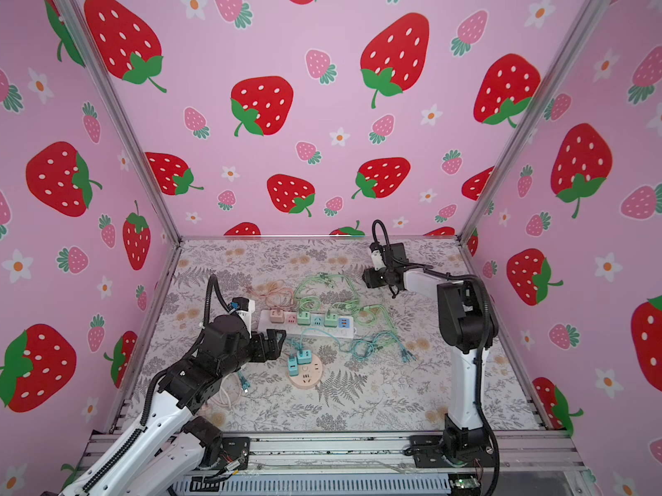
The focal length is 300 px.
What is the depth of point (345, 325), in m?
0.957
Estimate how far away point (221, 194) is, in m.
1.121
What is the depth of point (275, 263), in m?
1.163
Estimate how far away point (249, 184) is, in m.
1.095
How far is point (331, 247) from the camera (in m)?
1.214
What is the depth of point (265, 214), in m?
1.197
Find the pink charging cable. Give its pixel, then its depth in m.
(279, 297), 1.061 m
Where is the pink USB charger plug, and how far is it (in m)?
(276, 315), 0.923 m
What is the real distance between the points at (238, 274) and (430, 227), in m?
0.804
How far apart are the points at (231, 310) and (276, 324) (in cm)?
32.4
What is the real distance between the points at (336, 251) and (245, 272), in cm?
36.7
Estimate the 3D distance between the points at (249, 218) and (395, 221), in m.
0.591
